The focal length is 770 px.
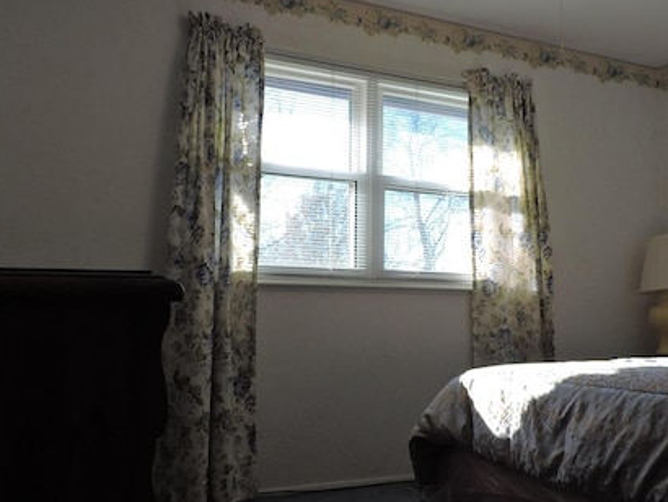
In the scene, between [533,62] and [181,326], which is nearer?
[181,326]

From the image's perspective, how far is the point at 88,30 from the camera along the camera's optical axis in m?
3.50

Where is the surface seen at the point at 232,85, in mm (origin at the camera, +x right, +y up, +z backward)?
(-477, 779, -3662)

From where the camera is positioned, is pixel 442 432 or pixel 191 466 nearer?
pixel 442 432

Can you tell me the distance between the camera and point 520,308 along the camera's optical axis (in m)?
4.21

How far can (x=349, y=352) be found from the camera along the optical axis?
387cm

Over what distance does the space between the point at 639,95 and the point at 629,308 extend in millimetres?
1389

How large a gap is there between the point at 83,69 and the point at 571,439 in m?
2.58

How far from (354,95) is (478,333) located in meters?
1.44

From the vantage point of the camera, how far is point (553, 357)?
4.30 metres

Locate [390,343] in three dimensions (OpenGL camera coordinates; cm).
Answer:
(29, -48, -397)

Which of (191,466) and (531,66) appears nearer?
(191,466)

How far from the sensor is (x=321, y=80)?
3988mm

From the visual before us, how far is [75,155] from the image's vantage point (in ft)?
11.2

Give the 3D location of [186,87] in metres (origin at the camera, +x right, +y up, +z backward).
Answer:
(-0.67, 0.75, -3.58)

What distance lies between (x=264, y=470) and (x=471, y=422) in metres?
1.32

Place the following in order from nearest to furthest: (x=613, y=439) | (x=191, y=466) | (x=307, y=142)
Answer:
1. (x=613, y=439)
2. (x=191, y=466)
3. (x=307, y=142)

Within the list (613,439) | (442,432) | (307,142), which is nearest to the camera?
(613,439)

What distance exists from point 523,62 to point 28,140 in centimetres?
276

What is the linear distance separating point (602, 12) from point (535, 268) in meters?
1.44

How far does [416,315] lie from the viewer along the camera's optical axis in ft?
13.3

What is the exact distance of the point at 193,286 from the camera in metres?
3.42

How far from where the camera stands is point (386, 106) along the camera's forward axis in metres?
4.13
